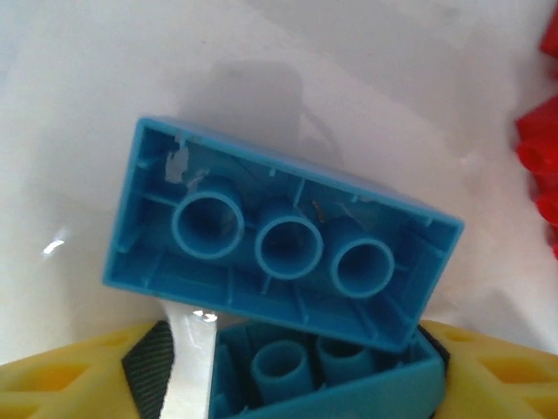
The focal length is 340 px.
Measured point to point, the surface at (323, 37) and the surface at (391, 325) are 6.6 centimetres apart.
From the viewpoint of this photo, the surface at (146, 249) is 7.6 centimetres away.
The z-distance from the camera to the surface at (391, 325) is 7.5 centimetres.
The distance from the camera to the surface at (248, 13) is 7.5 centimetres.
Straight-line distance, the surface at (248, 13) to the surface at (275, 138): 2.8 centimetres.
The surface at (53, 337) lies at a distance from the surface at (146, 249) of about 4.1 centimetres.
